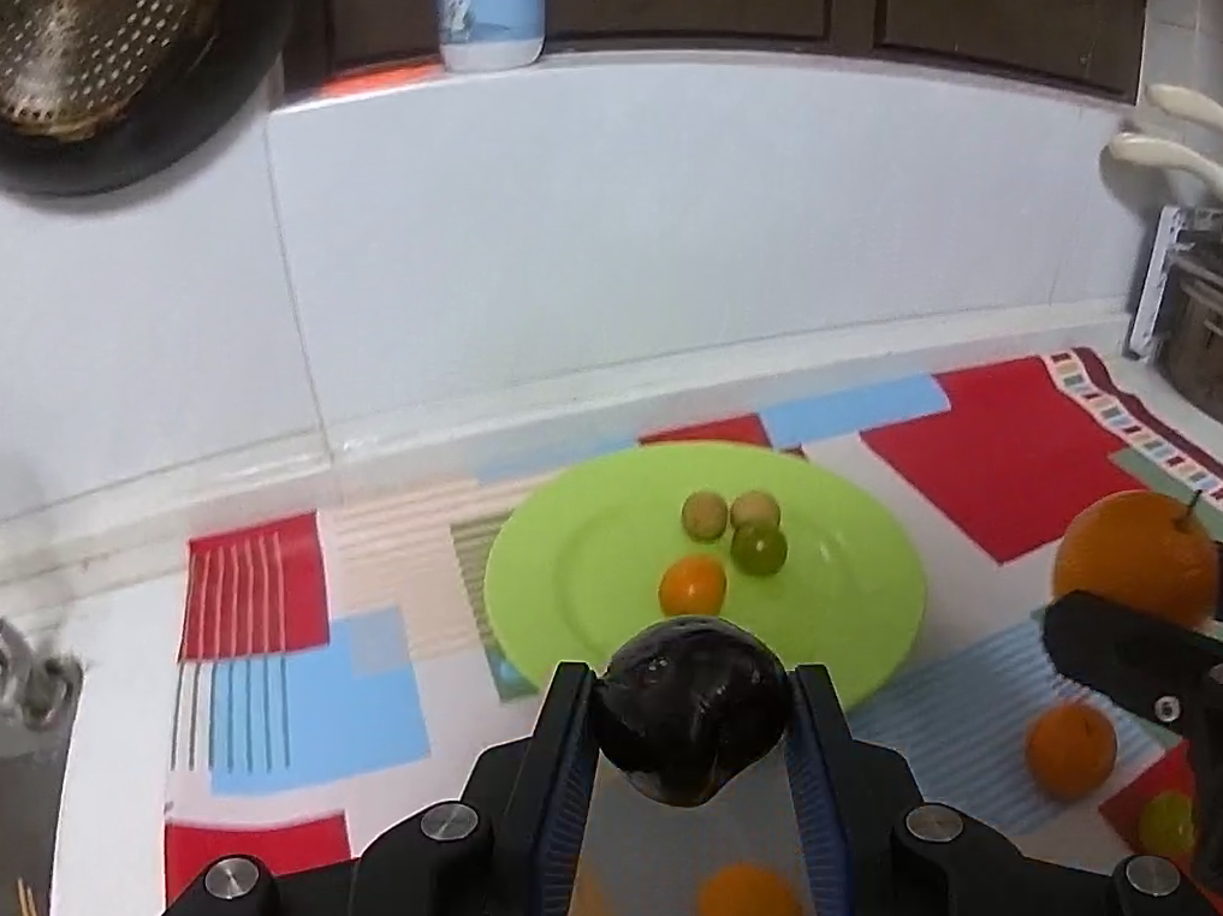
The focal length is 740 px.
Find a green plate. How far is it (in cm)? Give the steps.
Position in the image: (856, 608)
Opposite edges: (489, 558), (926, 581)
Apparent span = √((926 − 489)² + (581 − 558)²) = 438 px
Physical span ≈ 22.5 cm
Distance = focal length × physical span / apparent span = 740 × 22.5 / 438 = 38.0 cm
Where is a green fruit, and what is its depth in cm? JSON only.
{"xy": [760, 548], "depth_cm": 37.6}
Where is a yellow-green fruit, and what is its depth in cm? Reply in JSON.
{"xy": [1165, 821], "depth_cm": 23.5}
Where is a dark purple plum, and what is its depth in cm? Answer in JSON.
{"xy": [694, 713], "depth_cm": 10.4}
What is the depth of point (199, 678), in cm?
30.1
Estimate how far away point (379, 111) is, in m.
0.318
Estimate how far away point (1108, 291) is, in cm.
63.0
